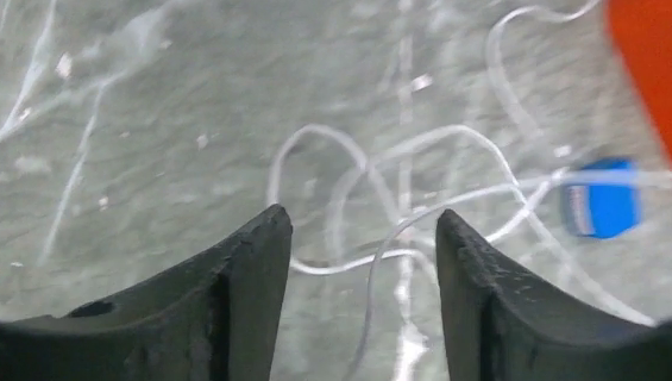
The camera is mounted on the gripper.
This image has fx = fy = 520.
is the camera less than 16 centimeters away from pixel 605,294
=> No.
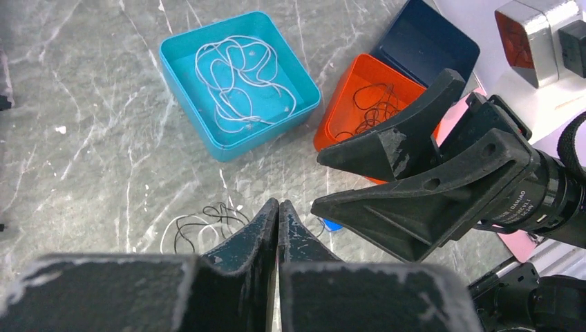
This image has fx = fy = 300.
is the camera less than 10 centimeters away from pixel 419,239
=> No.
